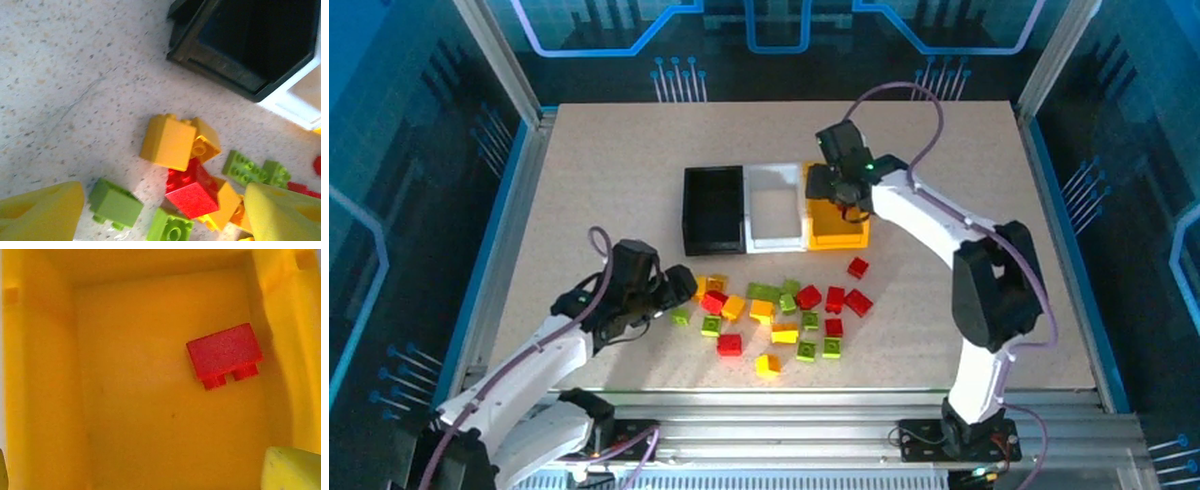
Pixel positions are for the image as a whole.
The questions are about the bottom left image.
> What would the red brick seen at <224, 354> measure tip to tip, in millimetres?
Around 31 mm long.
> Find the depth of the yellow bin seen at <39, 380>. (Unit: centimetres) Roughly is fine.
Approximately 16 cm.
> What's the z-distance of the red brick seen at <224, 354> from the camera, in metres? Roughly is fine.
Estimated at 0.18 m.
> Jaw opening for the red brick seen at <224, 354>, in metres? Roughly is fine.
About 0.02 m, judging by the image.
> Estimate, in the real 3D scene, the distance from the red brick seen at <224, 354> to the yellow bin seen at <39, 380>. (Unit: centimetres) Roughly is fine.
The distance is about 8 cm.
